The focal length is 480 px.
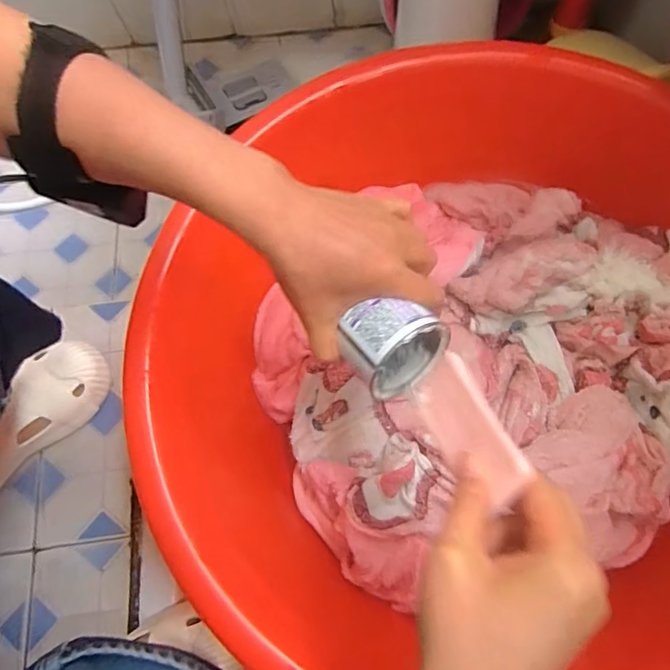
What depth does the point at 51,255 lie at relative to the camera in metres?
0.859

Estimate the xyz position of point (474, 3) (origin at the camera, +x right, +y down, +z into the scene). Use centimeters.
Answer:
(25.1, -58.1, 83.7)

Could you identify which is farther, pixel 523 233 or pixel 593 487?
pixel 523 233

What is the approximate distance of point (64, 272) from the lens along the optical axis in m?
0.851

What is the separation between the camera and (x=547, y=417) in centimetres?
46.6

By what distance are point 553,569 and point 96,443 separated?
22.41 inches

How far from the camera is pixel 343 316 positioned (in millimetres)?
347

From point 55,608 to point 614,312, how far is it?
68.3 cm

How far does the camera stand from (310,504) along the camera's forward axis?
535mm

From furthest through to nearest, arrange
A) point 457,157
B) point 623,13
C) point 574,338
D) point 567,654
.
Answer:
point 623,13
point 457,157
point 574,338
point 567,654

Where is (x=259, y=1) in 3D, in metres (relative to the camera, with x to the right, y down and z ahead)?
(-0.128, -0.606, 0.918)

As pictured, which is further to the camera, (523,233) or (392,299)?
(523,233)

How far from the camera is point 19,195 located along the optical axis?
0.891 meters

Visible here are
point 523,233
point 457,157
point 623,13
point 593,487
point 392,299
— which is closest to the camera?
point 392,299

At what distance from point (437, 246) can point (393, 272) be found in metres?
0.242

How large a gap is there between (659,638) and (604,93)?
1.744 ft

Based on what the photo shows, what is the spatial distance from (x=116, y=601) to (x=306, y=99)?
57.9cm

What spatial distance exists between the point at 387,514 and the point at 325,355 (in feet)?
0.637

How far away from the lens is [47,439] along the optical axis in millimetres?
603

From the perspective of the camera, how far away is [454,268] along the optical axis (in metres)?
0.535

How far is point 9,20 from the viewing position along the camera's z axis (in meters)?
0.280

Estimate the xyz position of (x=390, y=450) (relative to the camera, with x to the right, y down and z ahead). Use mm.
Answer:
(61, 120, 494)

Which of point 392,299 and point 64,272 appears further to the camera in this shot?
point 64,272
